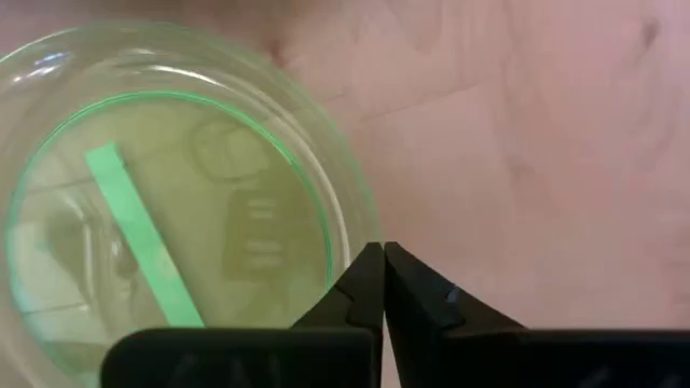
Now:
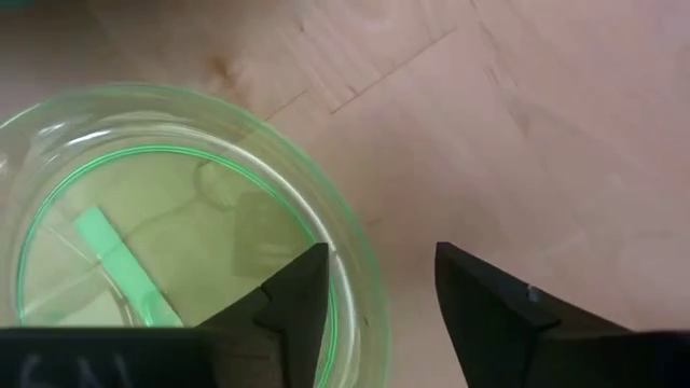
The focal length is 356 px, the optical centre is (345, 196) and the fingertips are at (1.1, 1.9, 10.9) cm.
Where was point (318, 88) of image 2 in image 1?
[356, 96]
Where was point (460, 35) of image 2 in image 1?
[484, 89]
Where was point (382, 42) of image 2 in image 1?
[420, 74]
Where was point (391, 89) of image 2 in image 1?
[417, 116]
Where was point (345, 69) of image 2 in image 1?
[384, 86]
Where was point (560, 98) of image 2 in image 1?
[545, 162]
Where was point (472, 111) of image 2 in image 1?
[476, 153]
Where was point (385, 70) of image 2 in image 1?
[416, 99]
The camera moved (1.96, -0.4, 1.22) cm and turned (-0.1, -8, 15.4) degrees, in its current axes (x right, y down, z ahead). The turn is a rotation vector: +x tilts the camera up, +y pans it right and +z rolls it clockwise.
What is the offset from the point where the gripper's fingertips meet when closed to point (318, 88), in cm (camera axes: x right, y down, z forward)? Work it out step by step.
Match in image 1: (356, 96)
Lens distortion: small
Without the rotation = (356, 96) rotated by (0.1, 8, -15.4) degrees = (378, 88)
Parallax in x = 378 - 318 = 60 px
Pixels from centre = 378 - 345 = 33 px
Depth = (focal length × move right - pixels from centre × move ahead) / parallax = (356 × 1.96 - 33 × 1.22) / 60 = (697.76 - 40.26) / 60 = 657.5 / 60 = 11.0 cm
Right of the camera = (x - centre x) × depth / focal length = (318 - 345) × 11.0 / 356 = -0.8 cm
Down from the camera = (y - centre y) × depth / focal length = (88 - 196) × 11.0 / 356 = -3.3 cm
From the fingertips = (right, down, depth) - fingertips = (-0.8, -3.3, 11.0) - (1.1, 1.9, 10.9) = (-1.9, -5.2, 0.1) cm
Between the fingers? no
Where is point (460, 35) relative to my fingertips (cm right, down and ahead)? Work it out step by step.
Match in image 1: (484, 89)
Lens distortion: small
Without the rotation = (484, 89) rotated by (0.1, 8, -15.4) degrees = (508, 40)
Parallax in x = 508 - 460 = 48 px
Pixels from centre = 508 - 345 = 163 px
Depth = (focal length × move right - pixels from centre × move ahead) / parallax = (356 × 1.96 - 163 × 1.22) / 48 = (697.76 - 198.86) / 48 = 498.9 / 48 = 10.4 cm
Right of the camera = (x - centre x) × depth / focal length = (460 - 345) × 10.4 / 356 = 3.4 cm
Down from the camera = (y - centre y) × depth / focal length = (35 - 196) × 10.4 / 356 = -4.7 cm
From the fingertips = (right, down, depth) - fingertips = (3.4, -4.7, 10.4) - (1.1, 1.9, 10.9) = (2.3, -6.6, -0.5) cm
Between the fingers? no
